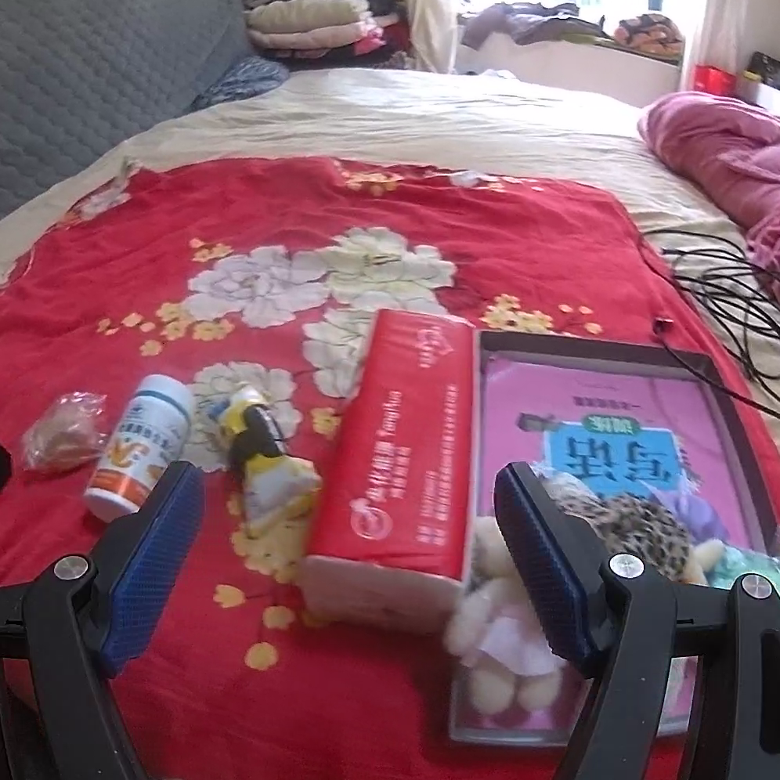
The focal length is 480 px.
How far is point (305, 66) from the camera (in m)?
1.731
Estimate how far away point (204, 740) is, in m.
0.176
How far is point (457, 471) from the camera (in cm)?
22.6
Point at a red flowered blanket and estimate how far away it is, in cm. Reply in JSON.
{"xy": [217, 276], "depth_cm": 52.6}
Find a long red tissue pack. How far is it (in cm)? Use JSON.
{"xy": [387, 544], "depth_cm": 19.5}
